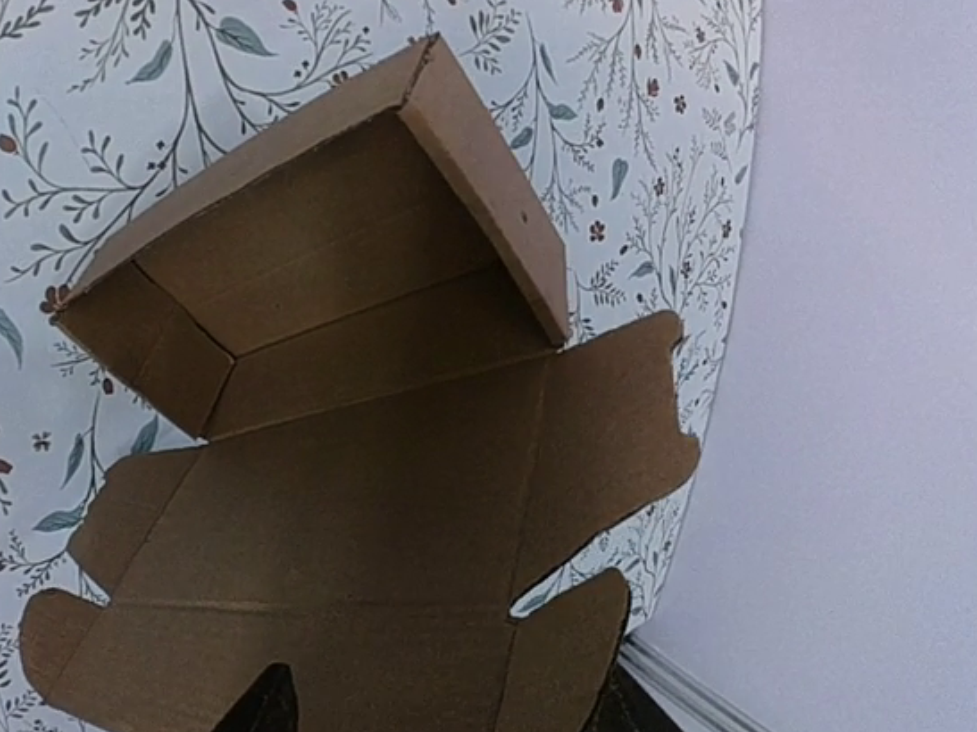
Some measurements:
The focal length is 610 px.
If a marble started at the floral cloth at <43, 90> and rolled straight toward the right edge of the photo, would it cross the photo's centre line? yes
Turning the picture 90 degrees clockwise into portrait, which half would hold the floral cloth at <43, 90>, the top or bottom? top
